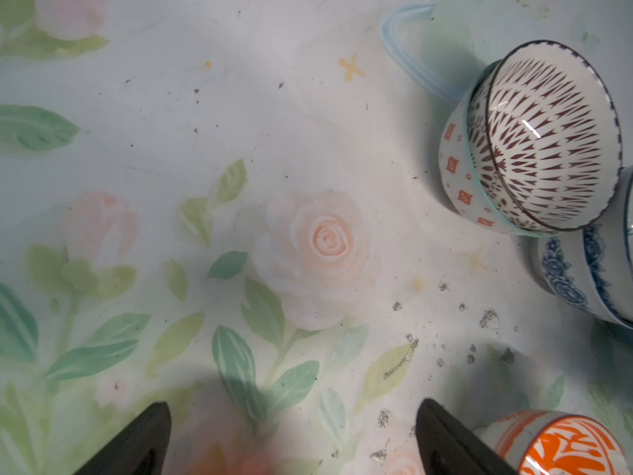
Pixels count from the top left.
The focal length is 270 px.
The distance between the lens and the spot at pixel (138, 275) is 0.149 m.
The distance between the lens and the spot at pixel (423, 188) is 0.238 m.
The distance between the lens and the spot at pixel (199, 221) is 0.167 m.
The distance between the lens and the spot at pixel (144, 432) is 0.070 m.
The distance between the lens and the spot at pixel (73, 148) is 0.146 m.
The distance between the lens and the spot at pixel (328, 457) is 0.175 m.
